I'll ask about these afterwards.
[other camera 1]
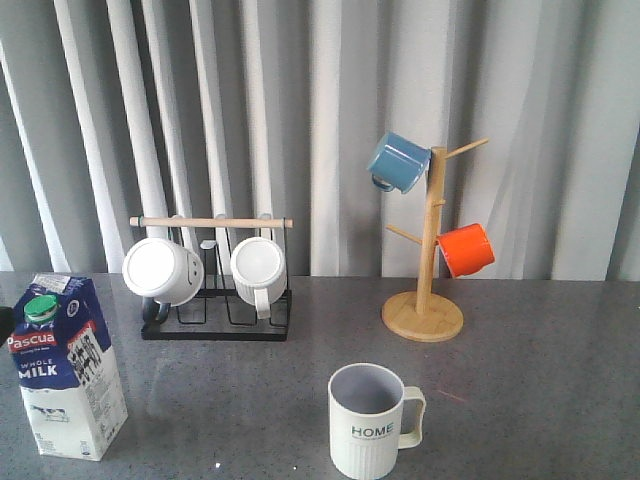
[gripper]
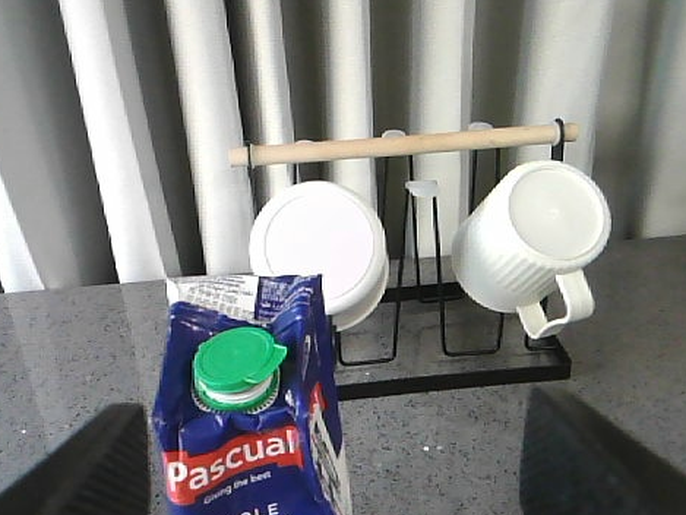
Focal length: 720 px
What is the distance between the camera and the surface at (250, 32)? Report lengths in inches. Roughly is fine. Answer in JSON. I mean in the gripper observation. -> {"value_in": 22}
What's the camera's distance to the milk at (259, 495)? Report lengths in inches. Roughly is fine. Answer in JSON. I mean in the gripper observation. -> {"value_in": 10}
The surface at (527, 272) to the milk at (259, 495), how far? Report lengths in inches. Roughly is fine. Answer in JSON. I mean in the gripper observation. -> {"value_in": 10}
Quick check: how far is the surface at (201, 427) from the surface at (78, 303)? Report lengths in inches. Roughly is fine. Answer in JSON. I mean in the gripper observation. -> {"value_in": 18}
